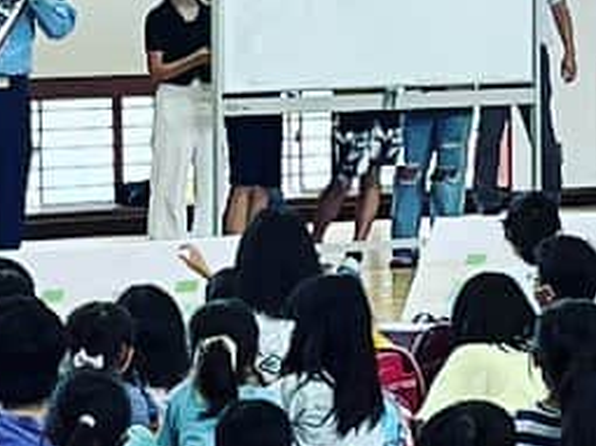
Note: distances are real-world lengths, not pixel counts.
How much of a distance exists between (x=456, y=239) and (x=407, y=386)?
231cm

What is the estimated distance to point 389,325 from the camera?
29.0ft

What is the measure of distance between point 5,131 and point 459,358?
4055 millimetres

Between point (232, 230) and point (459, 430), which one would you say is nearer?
point (459, 430)

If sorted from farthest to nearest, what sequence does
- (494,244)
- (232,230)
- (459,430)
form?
(232,230)
(494,244)
(459,430)

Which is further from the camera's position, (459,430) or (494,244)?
(494,244)

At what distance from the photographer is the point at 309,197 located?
539 inches

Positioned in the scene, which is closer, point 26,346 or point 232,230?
point 26,346

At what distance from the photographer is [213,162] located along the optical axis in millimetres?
11308

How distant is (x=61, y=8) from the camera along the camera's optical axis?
388 inches

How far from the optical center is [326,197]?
40.2ft

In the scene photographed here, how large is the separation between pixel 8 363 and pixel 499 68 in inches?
267

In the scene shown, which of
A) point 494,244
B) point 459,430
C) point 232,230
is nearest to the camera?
point 459,430

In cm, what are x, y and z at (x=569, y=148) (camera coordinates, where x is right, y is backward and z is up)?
(138, -1426, 38)

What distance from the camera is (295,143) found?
13.8m

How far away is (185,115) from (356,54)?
750 mm

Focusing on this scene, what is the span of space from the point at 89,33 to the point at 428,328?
5.40 m

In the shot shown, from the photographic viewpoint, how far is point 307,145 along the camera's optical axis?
45.4 ft

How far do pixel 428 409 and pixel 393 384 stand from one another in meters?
1.07

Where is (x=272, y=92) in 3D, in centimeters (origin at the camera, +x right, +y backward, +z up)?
(-10, -1129, 53)

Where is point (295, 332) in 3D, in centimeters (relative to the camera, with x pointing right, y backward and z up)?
(0, -579, -23)

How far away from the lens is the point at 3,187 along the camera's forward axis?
9.96m

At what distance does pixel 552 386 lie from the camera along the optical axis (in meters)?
5.67
